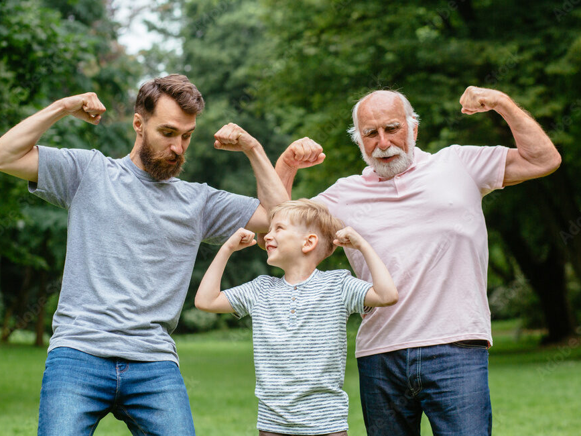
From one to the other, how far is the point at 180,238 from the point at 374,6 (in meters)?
12.9

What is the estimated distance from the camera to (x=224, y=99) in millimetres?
28051

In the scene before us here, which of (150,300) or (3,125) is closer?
(150,300)

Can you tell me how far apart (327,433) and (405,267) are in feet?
2.59

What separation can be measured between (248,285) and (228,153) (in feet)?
84.0

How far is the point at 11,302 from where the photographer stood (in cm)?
3193

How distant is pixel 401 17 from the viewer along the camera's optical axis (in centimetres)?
1470

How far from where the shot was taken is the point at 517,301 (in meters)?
26.2

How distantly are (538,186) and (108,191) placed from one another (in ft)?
49.8

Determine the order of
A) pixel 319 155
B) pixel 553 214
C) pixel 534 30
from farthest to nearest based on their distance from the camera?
pixel 553 214
pixel 534 30
pixel 319 155

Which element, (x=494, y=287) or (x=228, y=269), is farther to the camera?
(x=494, y=287)

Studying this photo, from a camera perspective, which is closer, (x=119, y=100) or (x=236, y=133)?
(x=236, y=133)

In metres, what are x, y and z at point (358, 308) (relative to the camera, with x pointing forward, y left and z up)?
(3.12, -0.29, -0.38)

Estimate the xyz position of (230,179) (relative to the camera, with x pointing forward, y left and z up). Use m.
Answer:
(28.33, 2.31, 1.48)

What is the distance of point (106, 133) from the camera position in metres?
17.4

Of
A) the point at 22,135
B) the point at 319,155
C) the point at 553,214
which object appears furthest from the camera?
the point at 553,214

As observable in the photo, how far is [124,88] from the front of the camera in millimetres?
19481

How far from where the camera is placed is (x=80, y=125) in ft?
33.1

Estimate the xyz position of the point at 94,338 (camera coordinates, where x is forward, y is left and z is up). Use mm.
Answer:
(2887, 761, -468)

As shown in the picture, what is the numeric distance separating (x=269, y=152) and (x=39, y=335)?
10.7m

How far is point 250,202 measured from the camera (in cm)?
346

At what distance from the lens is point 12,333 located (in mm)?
31408

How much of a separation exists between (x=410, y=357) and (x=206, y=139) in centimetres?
2536
